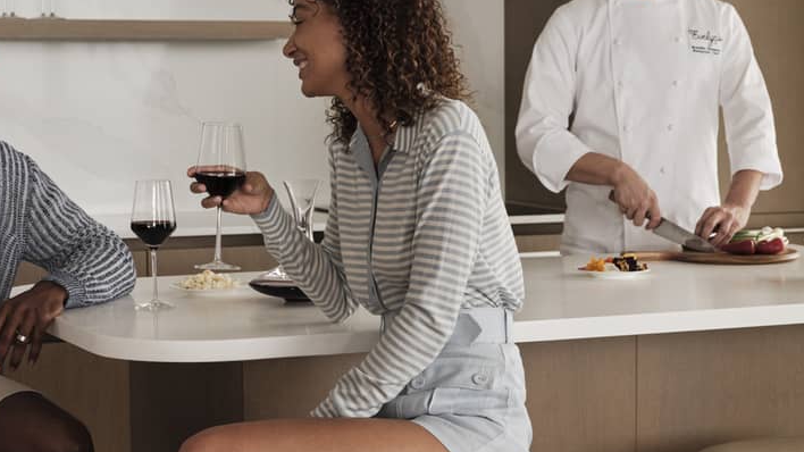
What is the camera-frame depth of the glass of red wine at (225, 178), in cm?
251.4
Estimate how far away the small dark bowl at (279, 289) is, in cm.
287.9
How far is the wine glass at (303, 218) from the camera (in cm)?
283.6
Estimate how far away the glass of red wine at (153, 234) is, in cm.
258.8
